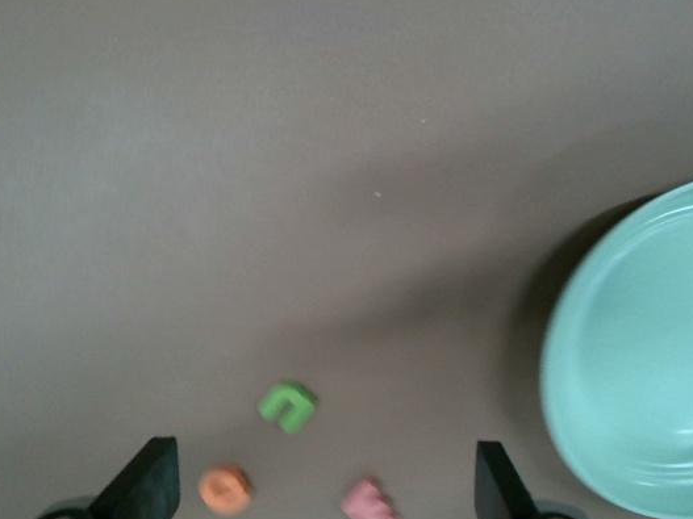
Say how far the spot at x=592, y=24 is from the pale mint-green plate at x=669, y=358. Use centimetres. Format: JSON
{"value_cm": 18.6}
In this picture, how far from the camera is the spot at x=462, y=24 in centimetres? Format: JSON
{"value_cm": 25.0}
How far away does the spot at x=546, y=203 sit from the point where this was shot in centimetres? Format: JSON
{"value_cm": 26.7}
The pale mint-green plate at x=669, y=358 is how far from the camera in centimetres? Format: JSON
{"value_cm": 27.8}
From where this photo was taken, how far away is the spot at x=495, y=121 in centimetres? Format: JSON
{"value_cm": 25.9}
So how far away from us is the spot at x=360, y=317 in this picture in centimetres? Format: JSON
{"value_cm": 28.1}
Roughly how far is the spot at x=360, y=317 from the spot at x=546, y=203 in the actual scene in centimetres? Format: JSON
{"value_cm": 11.7}
